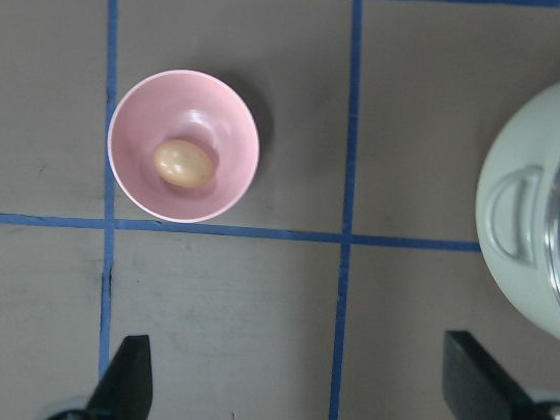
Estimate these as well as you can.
Is the egg at [182, 161] to the gripper's left or to its right?
Answer:
left
Depth estimate for the egg at [182, 161], please.
Answer:
17.8 in
